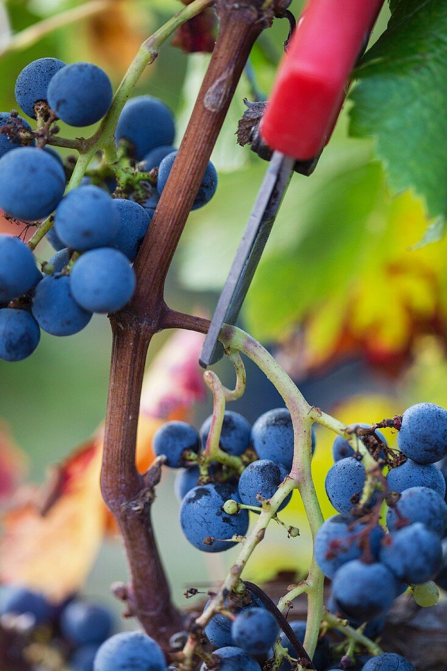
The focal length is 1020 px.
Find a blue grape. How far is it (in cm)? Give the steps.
Pixel: (342, 543)
Endpoints: (314, 555), (380, 527)
Size in pixels = √((380 − 314)² + (555 − 527)²) = 72 px
Actual size ≈ 1.3 cm
Distance = focal length × actual size / size in pixels = 1020 × 1.3 / 72 = 18.4 cm
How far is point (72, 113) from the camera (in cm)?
19.9
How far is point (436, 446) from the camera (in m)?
0.205
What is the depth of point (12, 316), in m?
0.199
